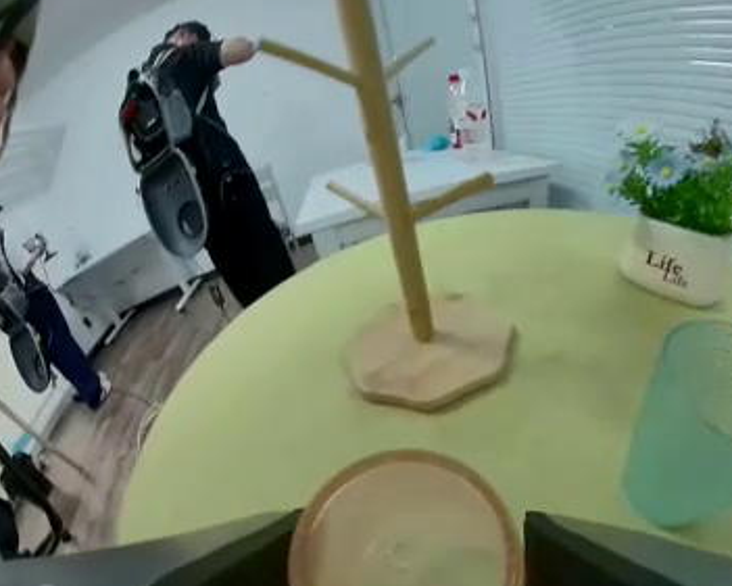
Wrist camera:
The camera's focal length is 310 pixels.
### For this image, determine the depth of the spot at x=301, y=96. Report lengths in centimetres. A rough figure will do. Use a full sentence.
From where the picture was taken, the spot at x=301, y=96 is about 261 centimetres away.

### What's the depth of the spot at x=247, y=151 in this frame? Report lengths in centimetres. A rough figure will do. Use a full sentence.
Along the camera's viewing axis, the spot at x=247, y=151 is 276 centimetres out.

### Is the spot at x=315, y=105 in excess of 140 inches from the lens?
No.

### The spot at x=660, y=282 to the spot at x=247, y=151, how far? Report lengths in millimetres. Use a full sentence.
The estimated distance from the spot at x=247, y=151 to the spot at x=660, y=282 is 3120 millimetres.

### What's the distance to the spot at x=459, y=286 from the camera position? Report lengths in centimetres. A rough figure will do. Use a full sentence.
In this image, the depth of the spot at x=459, y=286 is roughly 37 centimetres.

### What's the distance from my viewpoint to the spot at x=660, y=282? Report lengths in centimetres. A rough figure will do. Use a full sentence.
The distance from the camera to the spot at x=660, y=282 is 25 centimetres.

